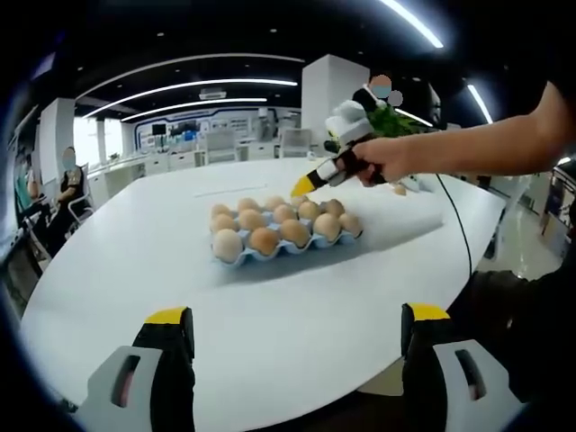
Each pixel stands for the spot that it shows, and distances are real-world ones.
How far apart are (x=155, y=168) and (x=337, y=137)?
2.79 metres

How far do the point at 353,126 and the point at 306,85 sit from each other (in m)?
4.11

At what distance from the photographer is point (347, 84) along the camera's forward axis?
9.304 ft

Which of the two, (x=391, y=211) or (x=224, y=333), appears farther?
(x=391, y=211)

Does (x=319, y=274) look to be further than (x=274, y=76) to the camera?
No

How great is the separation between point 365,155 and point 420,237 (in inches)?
8.55

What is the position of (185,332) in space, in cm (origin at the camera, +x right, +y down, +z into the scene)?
(-5.7, 5.9, 7.5)

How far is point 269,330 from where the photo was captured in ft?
0.56

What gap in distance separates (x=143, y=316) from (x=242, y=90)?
686.5 cm

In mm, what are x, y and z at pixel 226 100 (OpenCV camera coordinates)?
(-2296, -4035, 5256)

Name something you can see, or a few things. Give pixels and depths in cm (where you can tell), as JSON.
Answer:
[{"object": "black cable", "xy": [461, 225]}, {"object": "green plant", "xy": [391, 121], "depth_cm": 66.5}, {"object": "big white oval table", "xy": [135, 243], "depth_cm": 28.7}, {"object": "light blue egg tray", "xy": [240, 261], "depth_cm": 24.1}, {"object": "white tray", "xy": [405, 214], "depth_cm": 44.2}]

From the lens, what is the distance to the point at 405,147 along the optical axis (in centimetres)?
24.7

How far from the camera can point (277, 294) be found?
21.7cm

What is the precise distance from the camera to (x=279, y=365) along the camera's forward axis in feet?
0.44

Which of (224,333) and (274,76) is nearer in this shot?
(224,333)

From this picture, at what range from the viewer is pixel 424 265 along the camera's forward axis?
0.851ft

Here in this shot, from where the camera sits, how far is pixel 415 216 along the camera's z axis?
0.44 meters

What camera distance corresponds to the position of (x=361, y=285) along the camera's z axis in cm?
23.0
